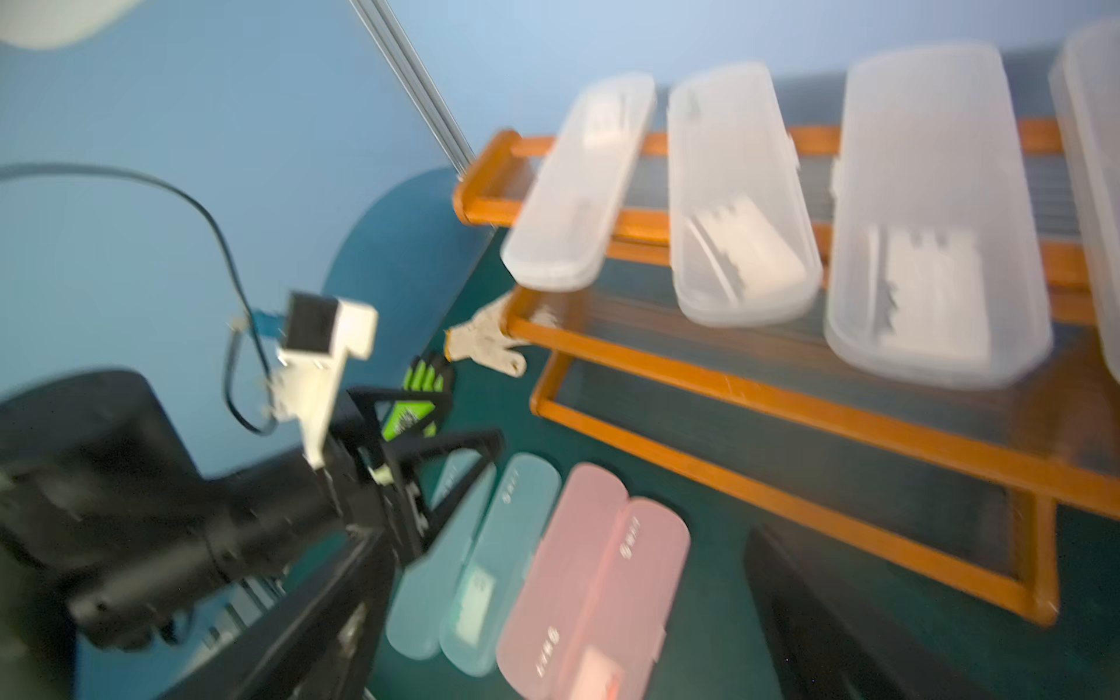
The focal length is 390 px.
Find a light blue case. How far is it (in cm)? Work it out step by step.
Position in the image: (527, 492)
Edges: (470, 553), (526, 573)
Span in pixels = √((526 - 470)² + (573 - 553)²) = 59 px
Actual span ≈ 7.8 cm
Depth = focal length × actual span / span in pixels = 390 × 7.8 / 59 = 51.6 cm
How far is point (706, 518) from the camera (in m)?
0.440
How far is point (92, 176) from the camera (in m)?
0.406
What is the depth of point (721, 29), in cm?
40.8
